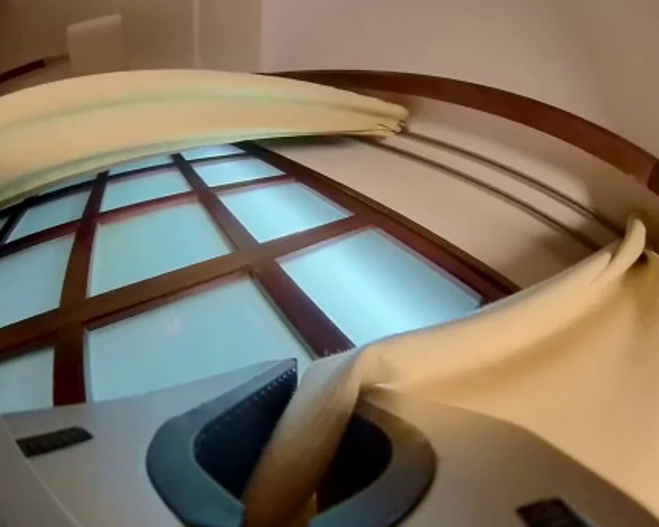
Camera distance of the point at [510, 255]? Answer in millimetres. Digits only.
410
Compare the depth of the point at [330, 240] and the point at [394, 142]. Which is farther?
point at [394, 142]
What's farther from the viewpoint: the point at [196, 41] or the point at [156, 336]?
point at [196, 41]
Give me the direct distance from the point at [156, 336] to the point at [188, 221]. Answer in millimetres. Digits only.
244
